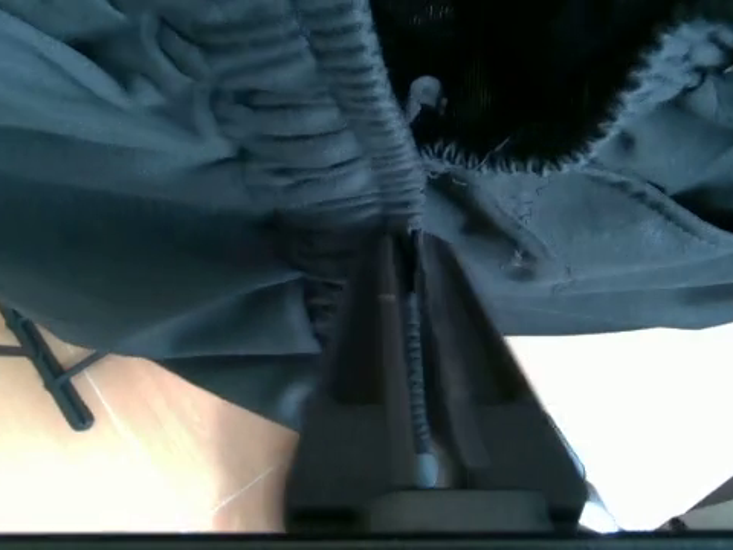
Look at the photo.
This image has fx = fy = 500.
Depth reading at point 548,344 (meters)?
1.23
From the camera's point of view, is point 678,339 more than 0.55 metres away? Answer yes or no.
yes
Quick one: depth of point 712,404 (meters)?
1.25
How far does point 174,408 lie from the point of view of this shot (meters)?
1.12
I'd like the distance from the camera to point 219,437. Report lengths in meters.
1.12
